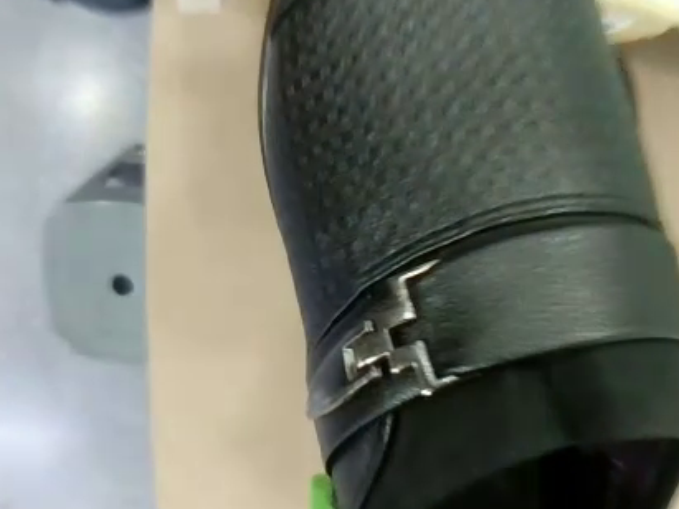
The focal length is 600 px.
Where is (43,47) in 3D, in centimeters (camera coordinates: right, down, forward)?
(-64.7, -47.9, 117.6)

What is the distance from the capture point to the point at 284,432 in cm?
41.1

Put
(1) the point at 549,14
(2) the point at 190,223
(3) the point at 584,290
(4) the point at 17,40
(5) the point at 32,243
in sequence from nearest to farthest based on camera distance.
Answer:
(3) the point at 584,290, (1) the point at 549,14, (2) the point at 190,223, (4) the point at 17,40, (5) the point at 32,243

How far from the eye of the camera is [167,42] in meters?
0.341

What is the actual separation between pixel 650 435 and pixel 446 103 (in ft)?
0.233

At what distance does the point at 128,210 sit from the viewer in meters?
0.823

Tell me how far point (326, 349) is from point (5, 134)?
1383 millimetres

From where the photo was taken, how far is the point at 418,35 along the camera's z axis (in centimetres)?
11.6

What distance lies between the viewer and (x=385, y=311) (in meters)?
0.107

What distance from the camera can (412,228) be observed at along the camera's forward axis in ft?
0.354

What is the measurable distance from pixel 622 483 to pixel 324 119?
102 mm

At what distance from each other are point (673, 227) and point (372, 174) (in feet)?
1.149

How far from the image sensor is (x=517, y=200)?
0.335 feet

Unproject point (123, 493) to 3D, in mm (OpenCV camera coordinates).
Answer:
(-602, 656, 1500)

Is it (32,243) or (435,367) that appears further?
(32,243)

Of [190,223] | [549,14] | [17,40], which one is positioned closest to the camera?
[549,14]

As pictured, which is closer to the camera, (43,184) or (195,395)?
(195,395)

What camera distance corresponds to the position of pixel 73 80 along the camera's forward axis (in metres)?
1.199

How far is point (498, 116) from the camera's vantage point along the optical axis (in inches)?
4.28

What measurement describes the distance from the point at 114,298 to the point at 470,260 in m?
0.845

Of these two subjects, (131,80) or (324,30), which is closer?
(324,30)

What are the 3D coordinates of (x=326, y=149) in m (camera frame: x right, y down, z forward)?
(-0.003, -0.022, 0.124)

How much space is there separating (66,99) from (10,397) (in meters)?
0.810
